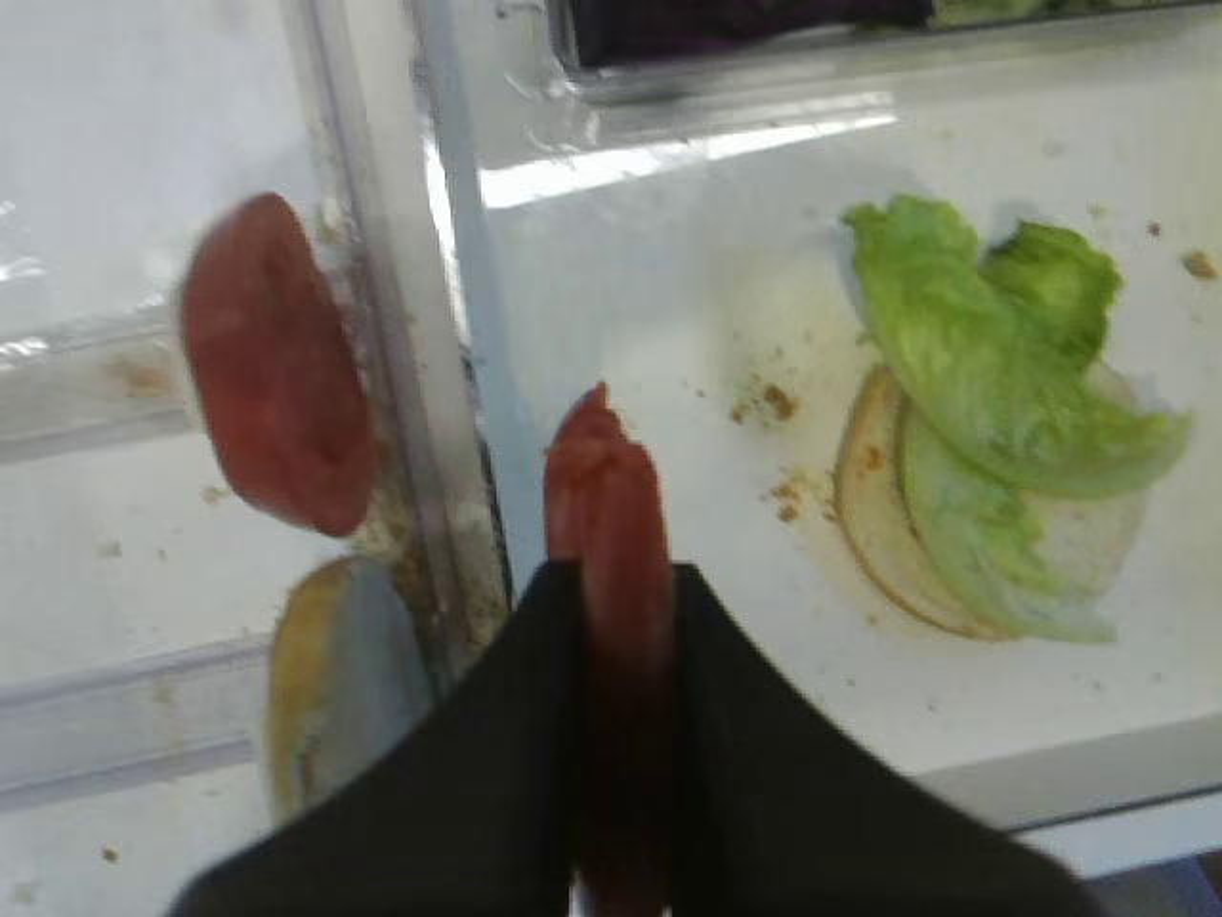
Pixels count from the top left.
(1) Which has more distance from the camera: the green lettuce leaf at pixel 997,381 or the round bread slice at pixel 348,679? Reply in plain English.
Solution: The green lettuce leaf is more distant.
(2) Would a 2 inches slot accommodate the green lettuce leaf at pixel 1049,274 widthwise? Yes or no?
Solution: Yes.
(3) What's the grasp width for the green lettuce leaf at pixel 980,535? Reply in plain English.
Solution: I'd estimate 1.2 inches.
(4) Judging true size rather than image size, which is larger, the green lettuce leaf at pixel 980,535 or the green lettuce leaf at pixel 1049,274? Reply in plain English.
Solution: The green lettuce leaf at pixel 980,535 wins.
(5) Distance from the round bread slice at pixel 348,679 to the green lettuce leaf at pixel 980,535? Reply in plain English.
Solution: Just about 6.6 inches.
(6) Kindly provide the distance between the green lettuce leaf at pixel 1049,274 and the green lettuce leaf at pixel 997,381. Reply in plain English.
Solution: They're about 1.5 inches apart.
